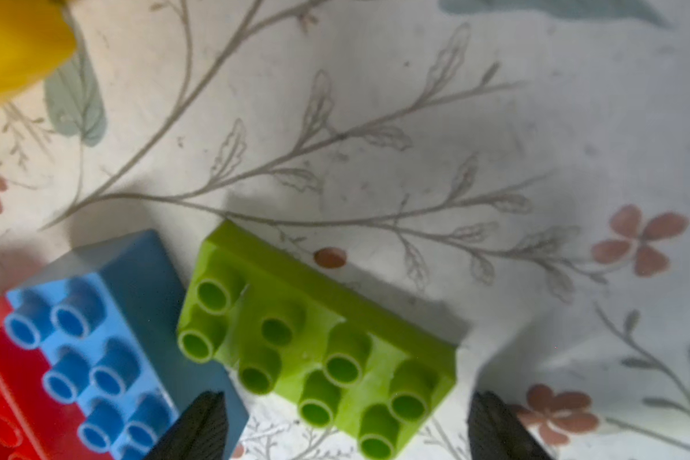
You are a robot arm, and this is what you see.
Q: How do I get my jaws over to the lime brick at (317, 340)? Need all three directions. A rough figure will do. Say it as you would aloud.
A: Left by one centimetre / up by two centimetres / forward by zero centimetres
